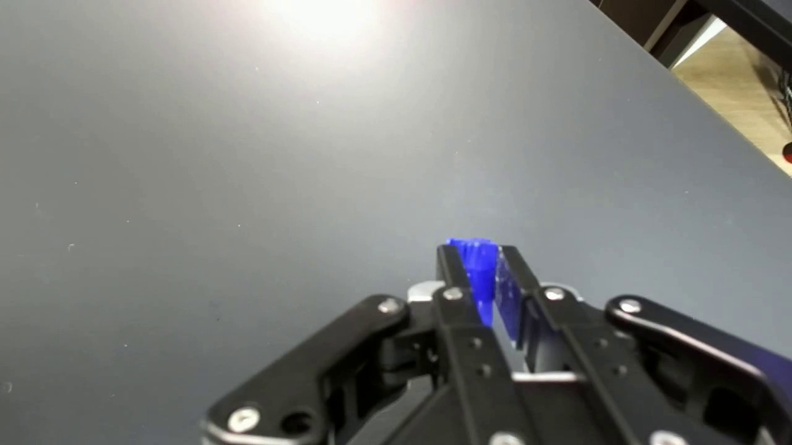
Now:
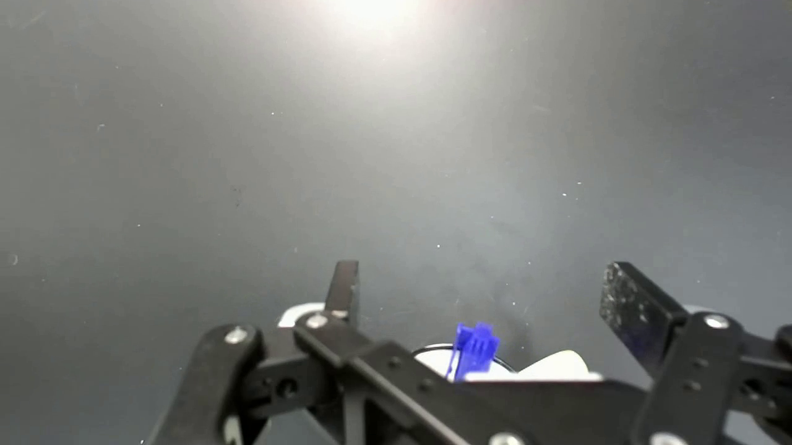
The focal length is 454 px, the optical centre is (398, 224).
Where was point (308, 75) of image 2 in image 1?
[268, 184]
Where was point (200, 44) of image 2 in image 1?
[157, 155]
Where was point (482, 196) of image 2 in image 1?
hidden
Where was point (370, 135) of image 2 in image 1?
[335, 243]
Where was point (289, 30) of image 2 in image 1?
[243, 138]
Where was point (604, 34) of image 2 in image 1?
[539, 134]
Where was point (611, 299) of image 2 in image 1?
on the gripper
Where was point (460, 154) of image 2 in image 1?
[419, 258]
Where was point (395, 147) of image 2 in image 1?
[359, 254]
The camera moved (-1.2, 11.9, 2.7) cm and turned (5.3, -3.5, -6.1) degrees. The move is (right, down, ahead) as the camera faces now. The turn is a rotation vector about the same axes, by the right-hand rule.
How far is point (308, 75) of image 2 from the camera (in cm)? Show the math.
Match in image 1: (268, 184)
Lens distortion: small
Without the rotation = (268, 184) rotated by (-5.3, 3.5, 6.1) degrees = (301, 214)
Disparity in y = 214 - 75 = 139 px
Pixels from centre = 214 - 224 = -10 px
Depth = (focal length * move down - pixels from centre * move ahead) / disparity = (454 * 11.9 - (-10) * 2.7) / 139 = (5402.6 - (-27)) / 139 = 5429.6 / 139 = 39.1 cm
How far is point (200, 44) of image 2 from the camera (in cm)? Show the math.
Match in image 1: (157, 155)
Lens distortion: small
Without the rotation = (157, 155) rotated by (-5.3, 3.5, 6.1) degrees = (200, 176)
Disparity in y = 176 - 44 = 132 px
Pixels from centre = 176 - 224 = -48 px
Depth = (focal length * move down - pixels from centre * move ahead) / disparity = (454 * 11.9 - (-48) * 2.7) / 132 = (5402.6 - (-129.6)) / 132 = 5532.2 / 132 = 41.9 cm
